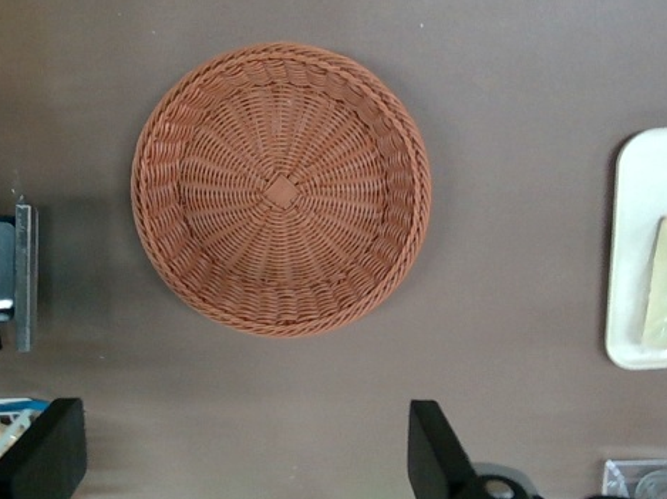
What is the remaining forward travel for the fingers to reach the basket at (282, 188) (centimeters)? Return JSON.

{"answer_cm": 42.3}

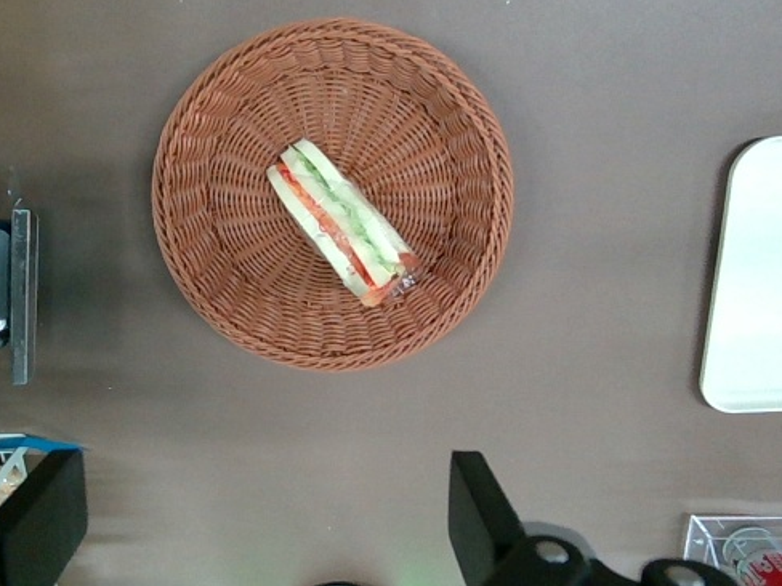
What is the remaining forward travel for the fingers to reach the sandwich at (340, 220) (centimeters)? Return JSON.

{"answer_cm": 31.6}

